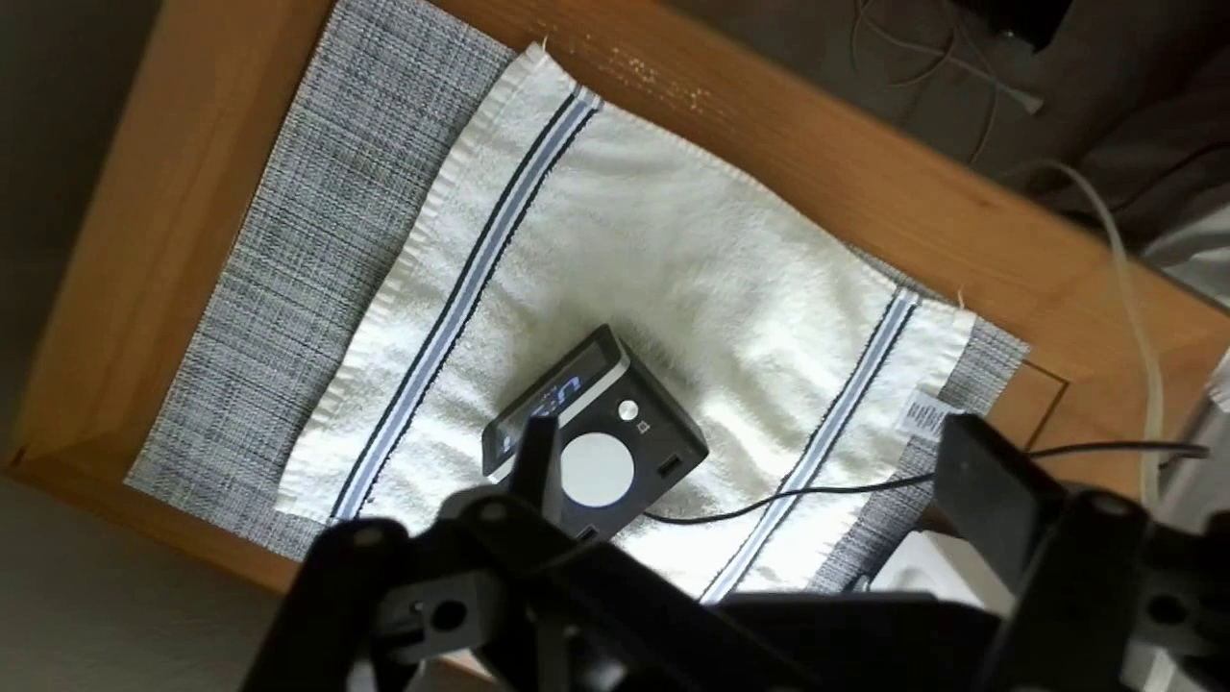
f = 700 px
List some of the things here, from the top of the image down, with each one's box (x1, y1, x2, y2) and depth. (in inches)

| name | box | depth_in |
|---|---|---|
| gray woven placemat | [126, 0, 1025, 589] | 15.4 |
| white striped towel | [278, 45, 975, 602] | 15.7 |
| white cable | [1010, 160, 1164, 509] | 16.9 |
| black digital alarm clock | [482, 325, 708, 539] | 14.1 |

